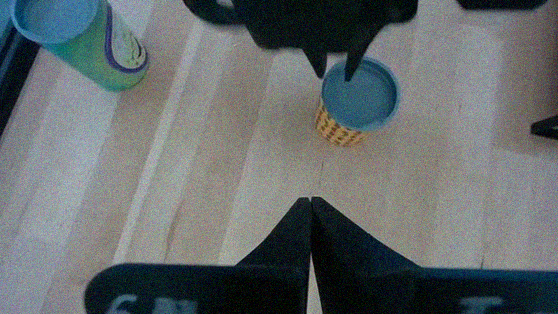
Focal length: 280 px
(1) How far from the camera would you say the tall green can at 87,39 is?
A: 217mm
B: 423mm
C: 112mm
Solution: A
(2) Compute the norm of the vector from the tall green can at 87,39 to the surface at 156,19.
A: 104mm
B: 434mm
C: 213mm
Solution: A
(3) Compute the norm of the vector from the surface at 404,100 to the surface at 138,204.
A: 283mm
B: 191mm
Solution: A
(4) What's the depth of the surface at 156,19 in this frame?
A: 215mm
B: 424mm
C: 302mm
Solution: C
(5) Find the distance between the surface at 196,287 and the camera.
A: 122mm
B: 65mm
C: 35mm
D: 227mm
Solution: C
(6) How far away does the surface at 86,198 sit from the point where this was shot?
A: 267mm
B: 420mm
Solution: A
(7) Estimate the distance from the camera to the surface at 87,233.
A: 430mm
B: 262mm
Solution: B
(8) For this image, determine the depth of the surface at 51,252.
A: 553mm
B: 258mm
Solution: B
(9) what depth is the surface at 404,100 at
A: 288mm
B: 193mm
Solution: A
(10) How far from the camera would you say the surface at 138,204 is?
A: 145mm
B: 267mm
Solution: B
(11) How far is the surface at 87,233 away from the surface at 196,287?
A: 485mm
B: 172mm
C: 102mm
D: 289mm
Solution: D
